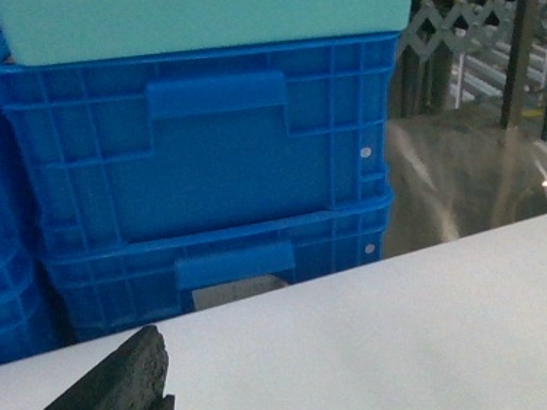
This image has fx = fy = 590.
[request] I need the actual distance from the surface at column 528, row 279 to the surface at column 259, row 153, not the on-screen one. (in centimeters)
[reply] Close to 27 cm.
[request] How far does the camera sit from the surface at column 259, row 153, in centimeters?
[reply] Roughly 50 cm.
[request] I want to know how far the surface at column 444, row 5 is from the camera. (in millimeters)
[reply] Somewhere near 1556 mm.
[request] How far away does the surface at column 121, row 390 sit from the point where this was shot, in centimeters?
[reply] 9 cm or so.
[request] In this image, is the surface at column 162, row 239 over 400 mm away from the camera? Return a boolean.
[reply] True
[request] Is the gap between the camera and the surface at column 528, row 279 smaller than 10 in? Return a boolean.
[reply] False
